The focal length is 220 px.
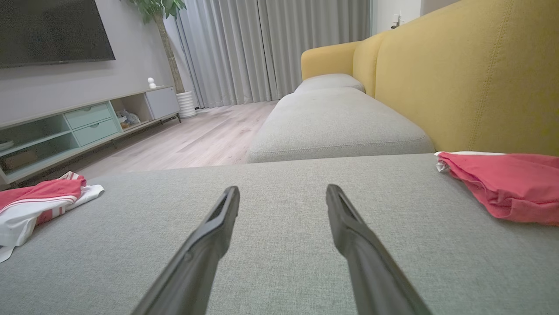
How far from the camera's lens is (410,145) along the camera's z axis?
0.601m

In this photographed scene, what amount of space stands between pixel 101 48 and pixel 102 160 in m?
1.229

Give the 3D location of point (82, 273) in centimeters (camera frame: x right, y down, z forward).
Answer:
(-23.2, 11.6, 24.3)

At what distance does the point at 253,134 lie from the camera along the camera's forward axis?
6.646ft

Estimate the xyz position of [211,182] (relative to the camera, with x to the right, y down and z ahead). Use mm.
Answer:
(-128, 13, 403)

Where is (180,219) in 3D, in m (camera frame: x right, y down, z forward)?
(-0.140, 0.062, 0.303)

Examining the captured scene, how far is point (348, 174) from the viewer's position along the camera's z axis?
36.0 cm

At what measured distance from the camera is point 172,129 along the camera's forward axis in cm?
266.3

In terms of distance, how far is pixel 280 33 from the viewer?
3.221 m

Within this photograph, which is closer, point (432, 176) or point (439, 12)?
point (432, 176)

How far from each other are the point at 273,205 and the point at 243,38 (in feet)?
12.388

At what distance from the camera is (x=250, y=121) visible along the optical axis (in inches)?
98.50

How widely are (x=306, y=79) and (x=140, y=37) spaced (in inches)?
87.95

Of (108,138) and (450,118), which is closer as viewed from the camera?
(450,118)

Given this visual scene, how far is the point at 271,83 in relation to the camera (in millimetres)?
3585

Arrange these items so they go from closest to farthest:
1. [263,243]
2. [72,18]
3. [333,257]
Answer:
[333,257]
[263,243]
[72,18]

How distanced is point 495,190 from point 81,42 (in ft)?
10.003

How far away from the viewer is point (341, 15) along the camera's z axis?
2.989 meters

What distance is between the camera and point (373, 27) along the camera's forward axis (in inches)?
109.55

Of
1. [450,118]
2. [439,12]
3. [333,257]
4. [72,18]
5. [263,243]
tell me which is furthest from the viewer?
[72,18]

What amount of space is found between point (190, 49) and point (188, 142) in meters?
2.384

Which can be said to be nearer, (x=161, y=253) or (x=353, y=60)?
(x=161, y=253)

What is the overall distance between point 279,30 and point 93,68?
2.448 m
